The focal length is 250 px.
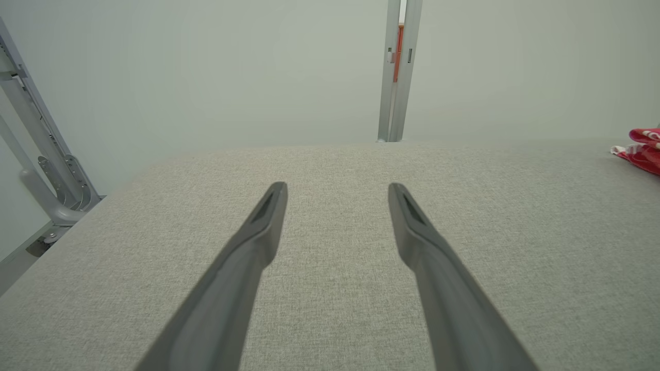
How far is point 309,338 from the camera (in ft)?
0.612

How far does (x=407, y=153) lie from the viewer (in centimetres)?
42.7

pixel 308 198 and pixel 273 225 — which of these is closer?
pixel 273 225

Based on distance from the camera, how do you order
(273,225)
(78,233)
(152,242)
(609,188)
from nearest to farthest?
(273,225), (152,242), (78,233), (609,188)

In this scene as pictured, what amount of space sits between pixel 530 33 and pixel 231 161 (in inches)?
31.69

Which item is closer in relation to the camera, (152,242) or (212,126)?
(152,242)

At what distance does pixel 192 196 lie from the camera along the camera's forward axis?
0.338 meters

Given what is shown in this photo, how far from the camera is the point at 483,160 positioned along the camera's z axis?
39.8 cm

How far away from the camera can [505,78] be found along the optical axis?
69.9cm

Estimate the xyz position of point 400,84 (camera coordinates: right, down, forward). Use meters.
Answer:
(0.201, -0.259, 0.709)

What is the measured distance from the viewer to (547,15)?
0.616 meters

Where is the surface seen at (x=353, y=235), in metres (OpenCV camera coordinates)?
(0.026, 0.061, 0.265)

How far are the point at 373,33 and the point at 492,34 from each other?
12.22 inches

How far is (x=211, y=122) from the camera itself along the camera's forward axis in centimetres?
74.9

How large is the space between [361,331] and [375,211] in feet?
0.440

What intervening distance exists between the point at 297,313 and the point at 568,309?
0.725ft

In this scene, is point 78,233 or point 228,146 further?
point 228,146

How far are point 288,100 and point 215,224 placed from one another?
51.9 cm

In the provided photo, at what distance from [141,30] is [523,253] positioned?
878 millimetres

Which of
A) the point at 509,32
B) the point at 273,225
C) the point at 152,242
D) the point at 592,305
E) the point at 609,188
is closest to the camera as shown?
the point at 273,225

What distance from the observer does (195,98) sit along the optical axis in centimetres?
71.0

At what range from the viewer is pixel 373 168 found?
378 mm

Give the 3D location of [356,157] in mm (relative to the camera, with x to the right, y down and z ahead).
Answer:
(45, -31, 414)
